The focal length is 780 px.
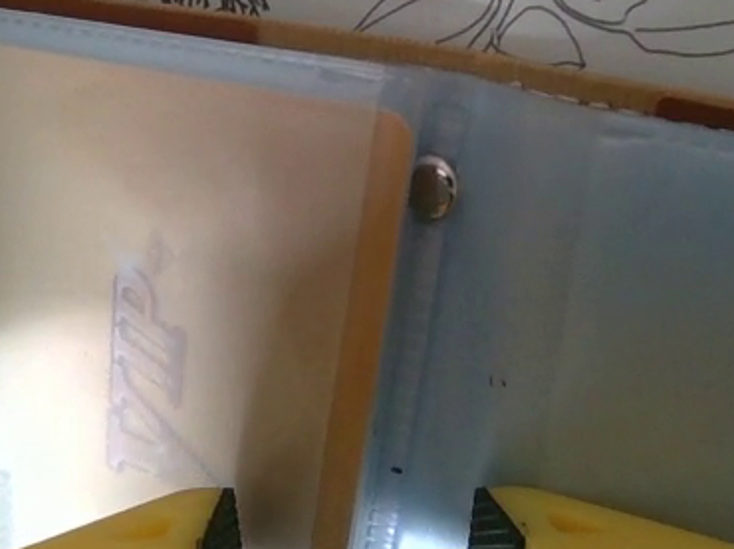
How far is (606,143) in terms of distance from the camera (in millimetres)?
75

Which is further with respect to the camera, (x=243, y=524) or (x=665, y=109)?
(x=243, y=524)

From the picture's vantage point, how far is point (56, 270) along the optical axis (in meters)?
0.102

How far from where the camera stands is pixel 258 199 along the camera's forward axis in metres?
0.088

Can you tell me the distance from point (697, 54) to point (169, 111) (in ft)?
0.187

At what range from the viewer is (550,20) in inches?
3.04

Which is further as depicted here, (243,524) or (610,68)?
(243,524)

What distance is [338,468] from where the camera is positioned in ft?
0.315

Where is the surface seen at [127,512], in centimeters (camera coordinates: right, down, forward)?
(-2.5, 2.5, 8.3)

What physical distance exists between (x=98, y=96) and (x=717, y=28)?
0.069 meters

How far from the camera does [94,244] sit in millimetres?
99

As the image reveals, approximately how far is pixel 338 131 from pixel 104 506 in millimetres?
67

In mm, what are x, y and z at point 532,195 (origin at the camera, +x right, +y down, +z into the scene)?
(17, -8, 79)

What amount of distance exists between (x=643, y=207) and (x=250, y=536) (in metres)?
0.066

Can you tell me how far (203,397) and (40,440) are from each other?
0.031 m

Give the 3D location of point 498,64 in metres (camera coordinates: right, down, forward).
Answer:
(0.014, -0.022, 0.079)

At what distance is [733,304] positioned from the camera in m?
0.075

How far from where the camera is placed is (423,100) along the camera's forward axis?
80 millimetres

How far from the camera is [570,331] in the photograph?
8.2 cm

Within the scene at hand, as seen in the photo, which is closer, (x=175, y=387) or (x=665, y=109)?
(x=665, y=109)
